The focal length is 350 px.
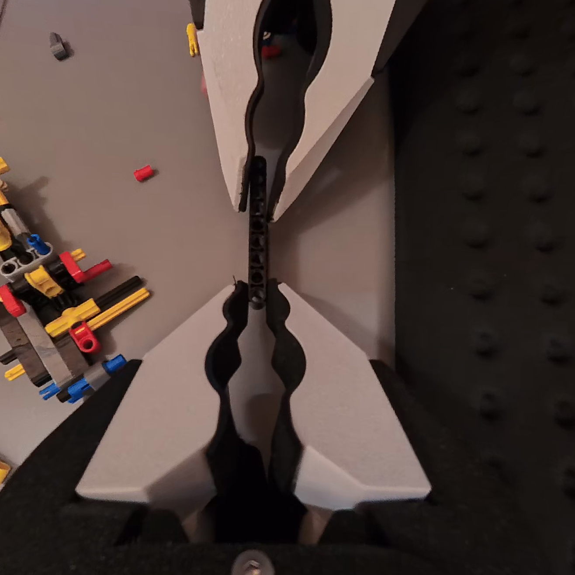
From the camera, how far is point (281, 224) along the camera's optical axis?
18.0 cm

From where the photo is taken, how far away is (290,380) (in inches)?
4.24

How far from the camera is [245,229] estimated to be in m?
0.180

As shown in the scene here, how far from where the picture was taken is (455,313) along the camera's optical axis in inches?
5.41

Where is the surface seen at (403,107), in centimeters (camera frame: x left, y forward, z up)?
(-5.4, 18.8, 8.5)

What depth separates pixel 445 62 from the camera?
18.6cm

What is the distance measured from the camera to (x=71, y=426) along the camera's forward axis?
0.070 metres

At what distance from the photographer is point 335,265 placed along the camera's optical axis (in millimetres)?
170

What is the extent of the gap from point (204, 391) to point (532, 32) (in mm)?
219

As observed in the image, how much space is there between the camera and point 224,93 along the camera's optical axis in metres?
0.140

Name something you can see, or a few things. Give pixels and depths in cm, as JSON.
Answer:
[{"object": "grey table", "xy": [93, 100], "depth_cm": 22.0}, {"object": "red pin", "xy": [143, 173], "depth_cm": 19.0}, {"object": "black perforated beam", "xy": [257, 243], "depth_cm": 15.5}]

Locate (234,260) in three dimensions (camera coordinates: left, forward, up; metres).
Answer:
(0.027, 0.173, 0.012)
